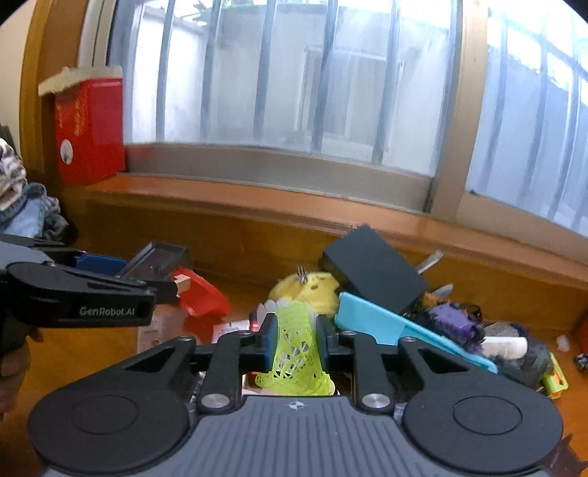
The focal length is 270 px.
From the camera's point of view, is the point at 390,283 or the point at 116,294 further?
the point at 390,283

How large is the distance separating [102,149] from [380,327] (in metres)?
0.500

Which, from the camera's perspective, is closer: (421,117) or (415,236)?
(415,236)

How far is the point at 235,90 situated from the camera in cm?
46.0

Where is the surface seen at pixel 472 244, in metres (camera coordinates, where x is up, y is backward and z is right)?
(0.015, -0.300, 0.225)

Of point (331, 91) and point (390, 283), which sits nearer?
point (390, 283)

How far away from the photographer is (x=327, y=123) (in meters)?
0.465

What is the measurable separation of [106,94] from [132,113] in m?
0.197

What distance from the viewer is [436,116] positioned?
15.80 inches

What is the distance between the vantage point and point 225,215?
0.308m

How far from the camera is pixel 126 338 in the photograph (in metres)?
0.232

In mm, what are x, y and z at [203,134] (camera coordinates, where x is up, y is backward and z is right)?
(254, -510, -196)

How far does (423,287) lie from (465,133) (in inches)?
9.50

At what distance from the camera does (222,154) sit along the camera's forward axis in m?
0.411

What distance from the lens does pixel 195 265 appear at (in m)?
0.345

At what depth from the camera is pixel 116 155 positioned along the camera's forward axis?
0.404m

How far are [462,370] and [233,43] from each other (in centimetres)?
59.5
